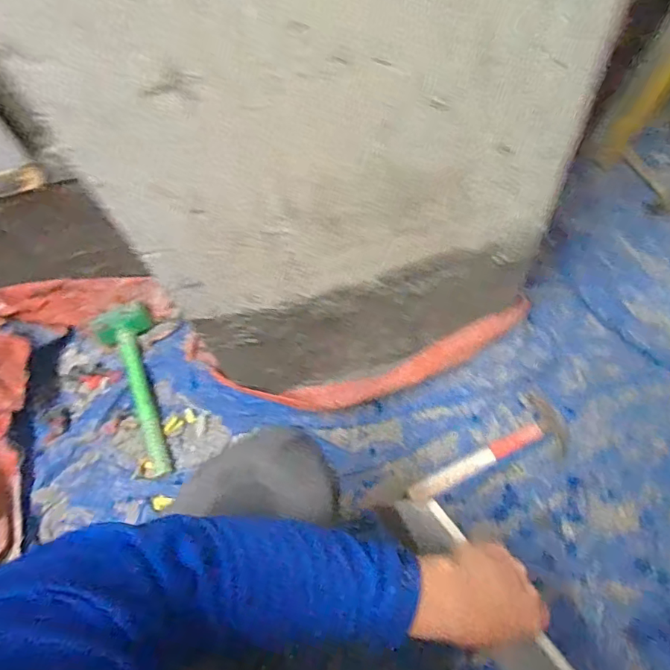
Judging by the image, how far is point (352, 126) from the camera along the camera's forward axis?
0.48 meters

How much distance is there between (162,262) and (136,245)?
0.134 ft

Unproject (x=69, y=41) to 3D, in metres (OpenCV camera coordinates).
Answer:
(-0.189, -0.211, 0.368)

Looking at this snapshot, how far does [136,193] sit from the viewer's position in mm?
487

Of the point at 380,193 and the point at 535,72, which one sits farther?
the point at 380,193

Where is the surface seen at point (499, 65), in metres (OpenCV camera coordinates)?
(0.154, -0.251, 0.457)

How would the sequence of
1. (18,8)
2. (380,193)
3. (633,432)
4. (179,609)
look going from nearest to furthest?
(179,609), (18,8), (380,193), (633,432)

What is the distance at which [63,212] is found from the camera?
3.074 feet

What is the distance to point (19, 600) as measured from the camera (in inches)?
9.86

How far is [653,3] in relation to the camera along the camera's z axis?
923 mm

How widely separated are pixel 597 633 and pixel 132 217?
84.0 cm

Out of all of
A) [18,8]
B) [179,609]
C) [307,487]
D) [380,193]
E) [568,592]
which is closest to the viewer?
[179,609]

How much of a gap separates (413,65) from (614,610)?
80.0cm

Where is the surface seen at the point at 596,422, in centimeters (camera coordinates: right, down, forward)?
(47.1, 15.7, 87.5)

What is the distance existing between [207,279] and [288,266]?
0.10 meters

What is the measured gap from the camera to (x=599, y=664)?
705 millimetres

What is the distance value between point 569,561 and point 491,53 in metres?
0.73

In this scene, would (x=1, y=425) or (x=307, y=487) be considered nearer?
(x=307, y=487)

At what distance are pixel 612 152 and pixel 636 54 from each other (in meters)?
0.20

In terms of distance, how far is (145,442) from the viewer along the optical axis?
925 millimetres

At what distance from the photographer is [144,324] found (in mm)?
1031

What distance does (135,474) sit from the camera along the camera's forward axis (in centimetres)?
88.8

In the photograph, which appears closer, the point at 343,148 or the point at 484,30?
the point at 484,30
